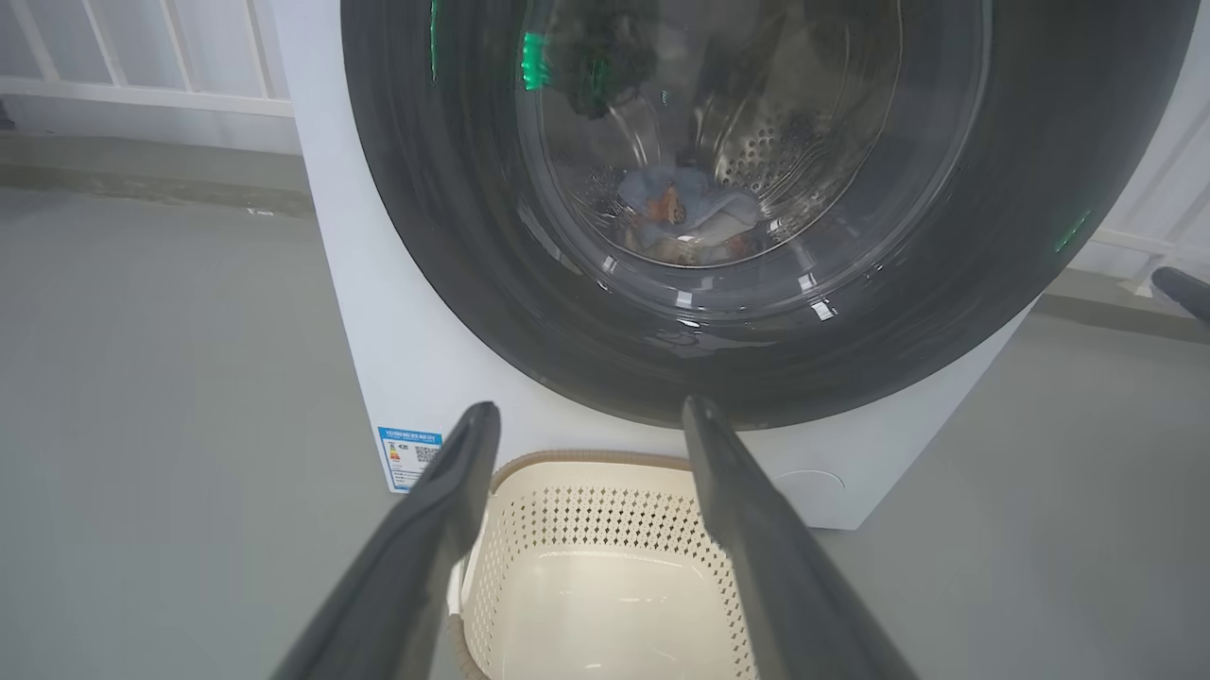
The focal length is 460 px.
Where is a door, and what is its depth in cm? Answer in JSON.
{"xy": [455, 237], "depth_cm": 31.6}
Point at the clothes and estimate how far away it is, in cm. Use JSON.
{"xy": [682, 212], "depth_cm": 43.6}
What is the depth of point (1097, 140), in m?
0.253
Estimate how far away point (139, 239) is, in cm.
87.6
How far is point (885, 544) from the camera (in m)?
0.561
